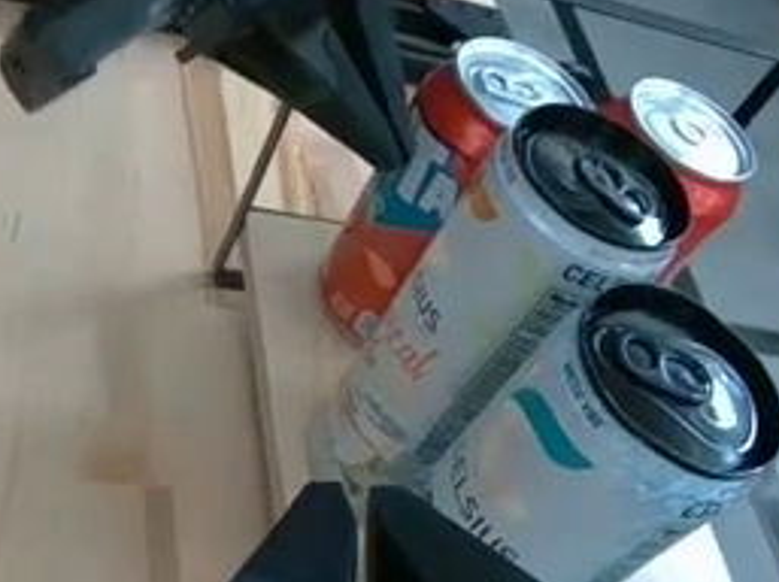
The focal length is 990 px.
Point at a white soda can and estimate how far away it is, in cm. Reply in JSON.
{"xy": [625, 438], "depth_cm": 20.8}
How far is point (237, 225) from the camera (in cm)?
46.9
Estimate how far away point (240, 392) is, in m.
0.436
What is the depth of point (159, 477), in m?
0.396
